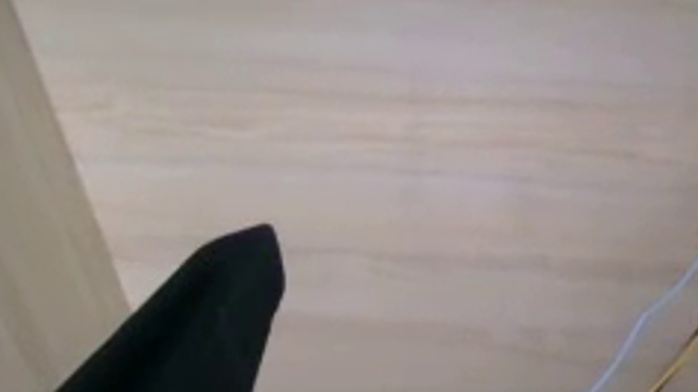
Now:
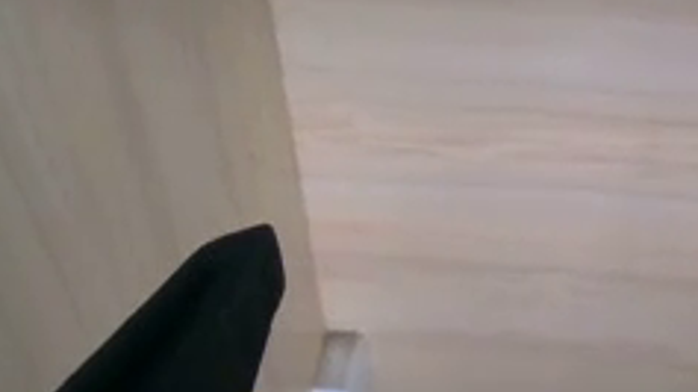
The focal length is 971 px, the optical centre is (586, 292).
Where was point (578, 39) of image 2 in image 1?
[316, 15]
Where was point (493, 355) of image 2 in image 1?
[303, 336]
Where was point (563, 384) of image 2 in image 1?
[379, 365]
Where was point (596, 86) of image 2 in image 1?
[343, 63]
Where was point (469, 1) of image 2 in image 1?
out of view
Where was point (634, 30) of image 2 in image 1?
[369, 6]
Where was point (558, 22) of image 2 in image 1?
out of view
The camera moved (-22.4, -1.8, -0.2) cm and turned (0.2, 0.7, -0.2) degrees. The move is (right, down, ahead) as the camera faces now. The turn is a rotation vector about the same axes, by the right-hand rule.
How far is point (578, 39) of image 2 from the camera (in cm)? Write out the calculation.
Match in image 1: (316, 15)
Lens distortion: small
Without the rotation = (316, 15) rotated by (-0.2, -0.7, 0.2) degrees = (304, 17)
Shift in x = 304 − 578 = -274 px
Pixels from centre = 304 − 586 = -282 px
Depth = (focal length × move right − pixels from centre × move ahead) ÷ shift = (971 × (-22.4) − (-282) × (-0.2)) ÷ (-274) = (-21750.4 − 56.4) ÷ (-274) = -21806.8 ÷ (-274) = 79.6 cm
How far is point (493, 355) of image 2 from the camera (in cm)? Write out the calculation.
Match in image 1: (303, 336)
Lens distortion: small
Without the rotation = (303, 336) rotated by (-0.2, -0.7, 0.2) degrees = (290, 339)
Shift in x = 290 − 493 = -203 px
Pixels from centre = 290 − 586 = -296 px
Depth = (focal length × move right − pixels from centre × move ahead) ÷ shift = (971 × (-22.4) − (-296) × (-0.2)) ÷ (-203) = (-21750.4 − 59.2) ÷ (-203) = -21809.6 ÷ (-203) = 107.4 cm
